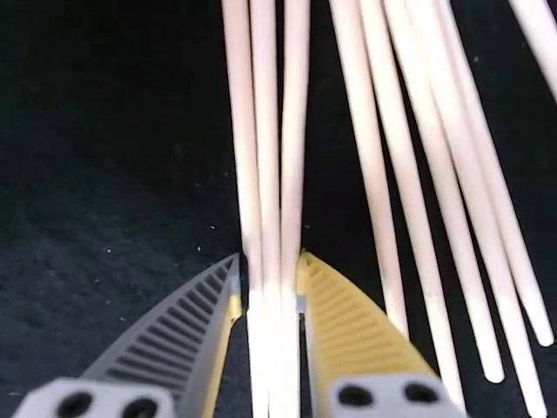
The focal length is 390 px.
the point at <446, 243> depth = 12.0 centimetres
depth at the point at <382, 164> = 10.8 centimetres
sensor-to-point at <197, 52> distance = 9.4 centimetres
the point at <107, 119> camera range = 10.0 centimetres
the point at <433, 89> to the point at <197, 52> straight line = 6.0 centimetres
the point at <433, 89> camera depth = 10.1 centimetres
distance camera to the point at <109, 45> = 9.2 centimetres
distance camera to the point at <54, 31> = 9.0 centimetres
